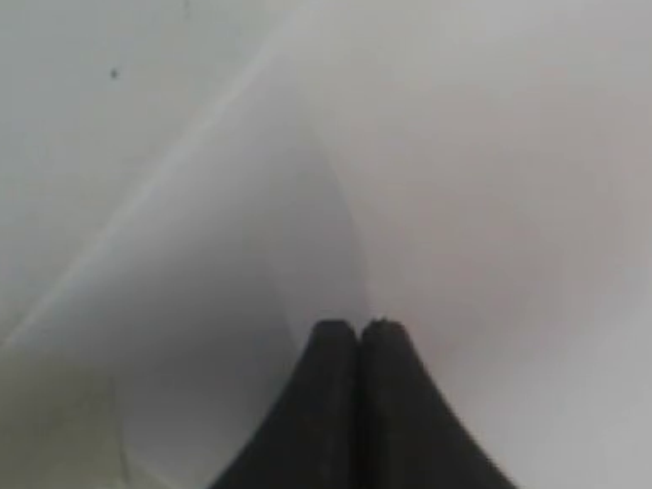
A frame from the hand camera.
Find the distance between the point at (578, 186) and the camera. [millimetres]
149 millimetres

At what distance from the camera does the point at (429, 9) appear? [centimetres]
12.6 centimetres

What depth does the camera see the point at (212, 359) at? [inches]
4.4 inches

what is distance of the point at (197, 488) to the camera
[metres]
0.112 metres

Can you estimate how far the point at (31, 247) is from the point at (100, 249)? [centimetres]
0.8 centimetres

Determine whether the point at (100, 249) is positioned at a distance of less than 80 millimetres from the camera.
No

